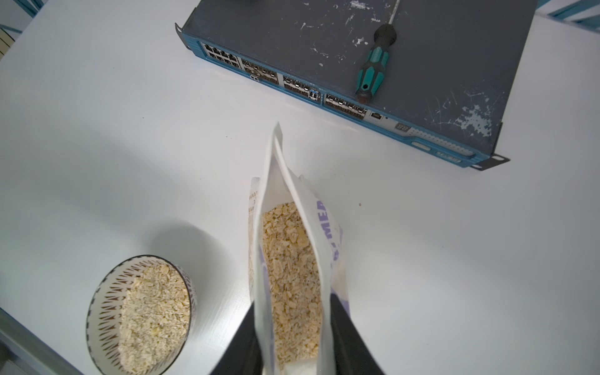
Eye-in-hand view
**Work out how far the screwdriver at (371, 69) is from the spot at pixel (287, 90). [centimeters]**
Just about 12.6 cm.

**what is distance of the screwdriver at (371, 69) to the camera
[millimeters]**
242 mm from the camera.

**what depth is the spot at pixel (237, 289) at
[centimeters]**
Somewhere near 27.1 cm.

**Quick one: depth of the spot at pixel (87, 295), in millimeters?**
284 mm or so.

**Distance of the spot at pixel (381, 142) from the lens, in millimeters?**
Looks like 301 mm.

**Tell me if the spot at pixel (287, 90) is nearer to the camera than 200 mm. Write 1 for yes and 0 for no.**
0

